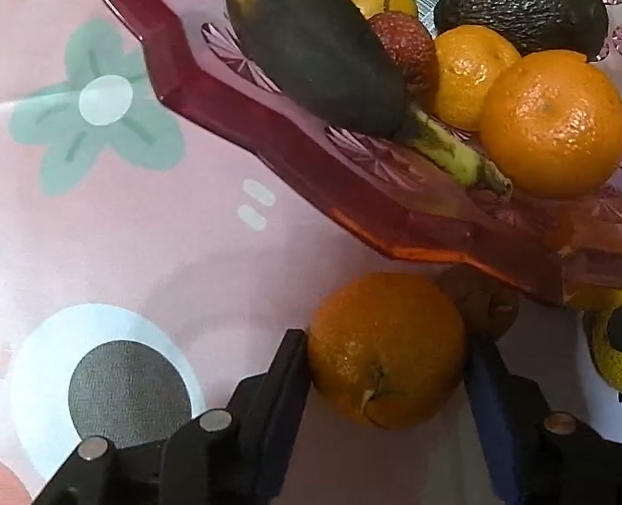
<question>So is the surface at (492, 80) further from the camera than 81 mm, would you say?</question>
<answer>yes</answer>
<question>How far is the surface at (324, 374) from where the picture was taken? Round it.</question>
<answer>About 11 cm from the camera.</answer>
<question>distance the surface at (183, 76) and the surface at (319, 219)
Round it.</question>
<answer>Close to 8 cm.</answer>
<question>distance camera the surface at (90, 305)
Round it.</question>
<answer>I'd say 12 cm.</answer>
